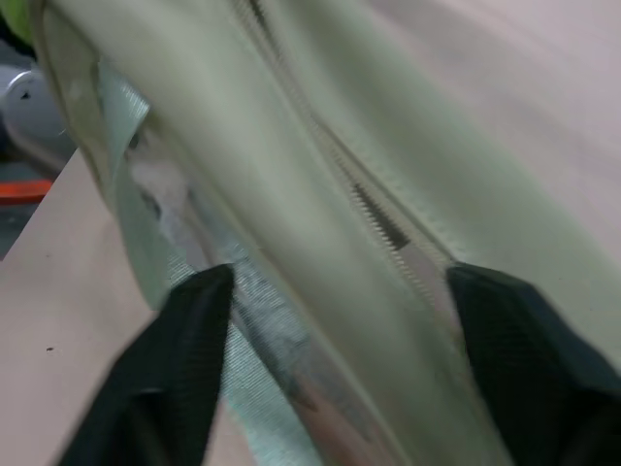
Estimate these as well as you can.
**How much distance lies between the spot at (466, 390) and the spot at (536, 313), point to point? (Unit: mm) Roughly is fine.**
26

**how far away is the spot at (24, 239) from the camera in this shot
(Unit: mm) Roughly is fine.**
189

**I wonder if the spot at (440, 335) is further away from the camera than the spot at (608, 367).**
Yes.

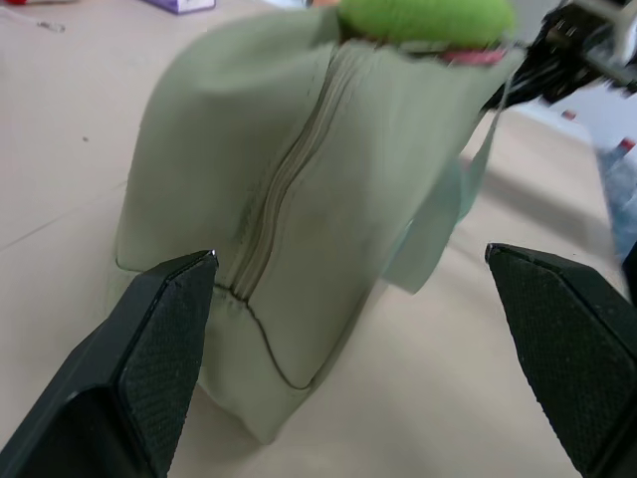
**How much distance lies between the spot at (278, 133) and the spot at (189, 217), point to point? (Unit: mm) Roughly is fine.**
36

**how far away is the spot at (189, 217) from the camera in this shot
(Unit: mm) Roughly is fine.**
113

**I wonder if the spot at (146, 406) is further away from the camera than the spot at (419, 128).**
No.

